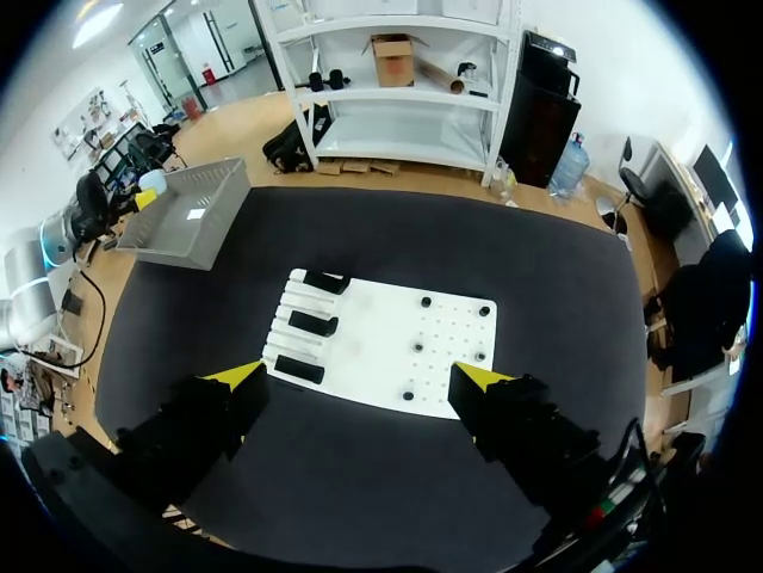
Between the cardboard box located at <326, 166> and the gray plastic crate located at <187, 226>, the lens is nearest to the gray plastic crate.
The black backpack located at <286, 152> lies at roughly 150.7 cm from the camera.
